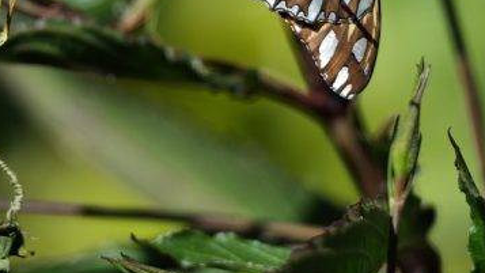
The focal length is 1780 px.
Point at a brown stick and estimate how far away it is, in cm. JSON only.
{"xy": [454, 29], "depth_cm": 34.3}
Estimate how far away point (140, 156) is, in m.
0.41
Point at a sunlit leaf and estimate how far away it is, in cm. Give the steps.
Pixel: (155, 148)
Opposite edges: (0, 78), (304, 213)
Size in pixels = sqrt((304 - 0)^2 + (213 - 78)^2) = 333 px
Real size ≈ 7.8 cm
Depth = focal length * real size / size in pixels = 1780 * 7.8 / 333 = 41.7 cm
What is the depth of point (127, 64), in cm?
33.6
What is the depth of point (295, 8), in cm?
28.9
